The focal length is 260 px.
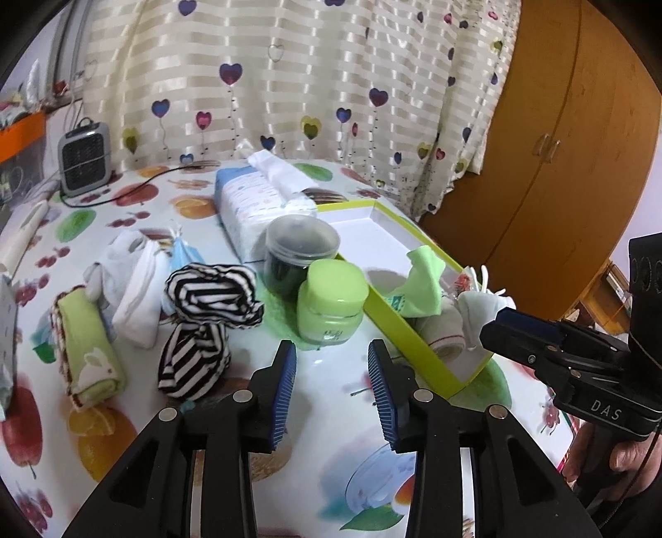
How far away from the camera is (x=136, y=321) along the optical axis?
6.06 inches

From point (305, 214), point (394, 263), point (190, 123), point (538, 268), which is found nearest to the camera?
point (305, 214)

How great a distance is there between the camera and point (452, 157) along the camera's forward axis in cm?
82.2

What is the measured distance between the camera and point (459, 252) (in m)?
1.028

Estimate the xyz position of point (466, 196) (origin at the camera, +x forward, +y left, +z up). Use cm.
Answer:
(93.1, -58.1, 36.0)

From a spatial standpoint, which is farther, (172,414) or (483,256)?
(483,256)

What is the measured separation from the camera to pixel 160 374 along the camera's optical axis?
147mm

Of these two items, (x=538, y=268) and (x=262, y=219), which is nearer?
(x=262, y=219)

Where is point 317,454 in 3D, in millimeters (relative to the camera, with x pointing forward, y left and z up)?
(149, 9, -121)

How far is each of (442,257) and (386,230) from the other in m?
0.104

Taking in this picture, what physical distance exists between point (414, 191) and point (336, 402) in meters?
1.027

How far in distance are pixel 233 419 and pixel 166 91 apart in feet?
2.184

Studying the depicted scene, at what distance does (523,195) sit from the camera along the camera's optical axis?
709 mm

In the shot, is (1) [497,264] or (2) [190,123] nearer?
(2) [190,123]

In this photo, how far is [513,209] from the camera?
2.497 feet

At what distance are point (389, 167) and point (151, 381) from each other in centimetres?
92.9

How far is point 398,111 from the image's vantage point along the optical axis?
2.294 feet

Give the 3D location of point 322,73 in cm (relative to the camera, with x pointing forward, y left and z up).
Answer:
(51.9, 2.2, 56.1)

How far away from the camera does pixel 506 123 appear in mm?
672

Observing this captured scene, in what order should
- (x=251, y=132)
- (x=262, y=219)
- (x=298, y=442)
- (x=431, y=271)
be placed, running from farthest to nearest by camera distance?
1. (x=251, y=132)
2. (x=262, y=219)
3. (x=431, y=271)
4. (x=298, y=442)

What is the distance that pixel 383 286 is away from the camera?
296 millimetres

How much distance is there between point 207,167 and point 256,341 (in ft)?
1.366

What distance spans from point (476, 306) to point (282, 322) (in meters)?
0.193
